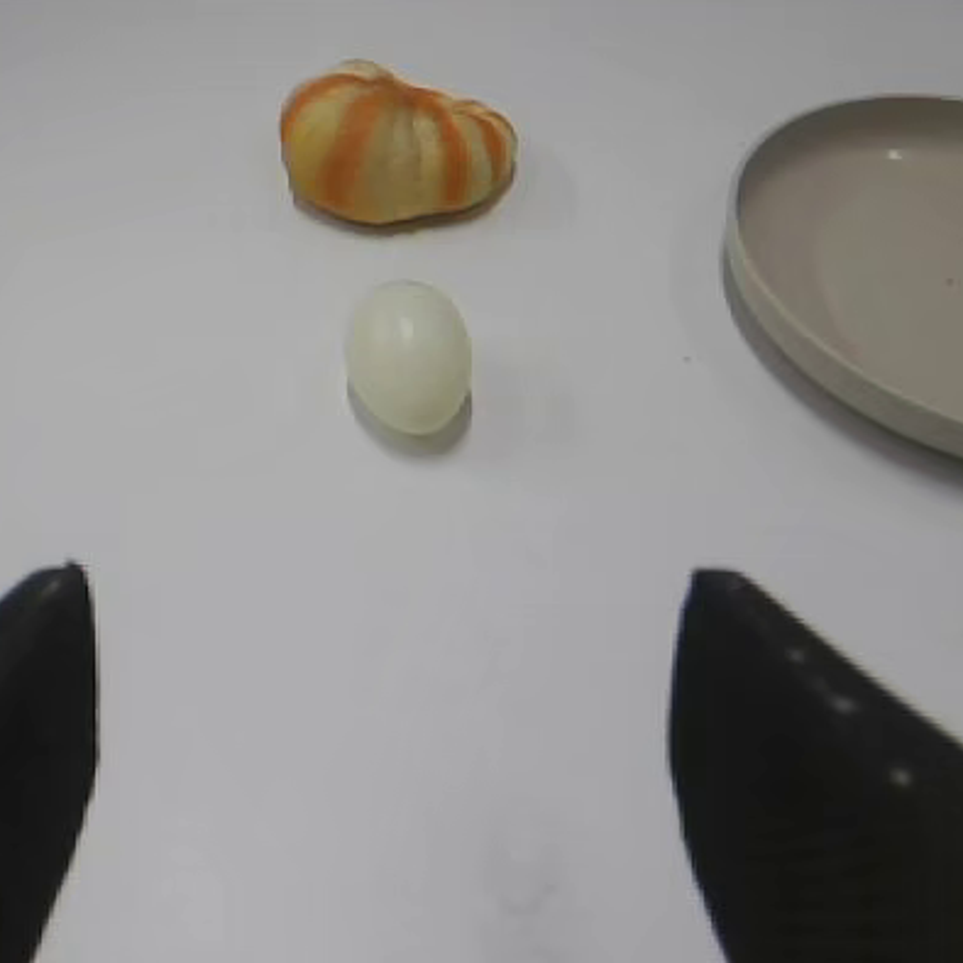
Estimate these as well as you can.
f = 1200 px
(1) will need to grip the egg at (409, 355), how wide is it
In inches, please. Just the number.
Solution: 2
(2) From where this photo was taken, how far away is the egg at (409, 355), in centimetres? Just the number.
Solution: 43
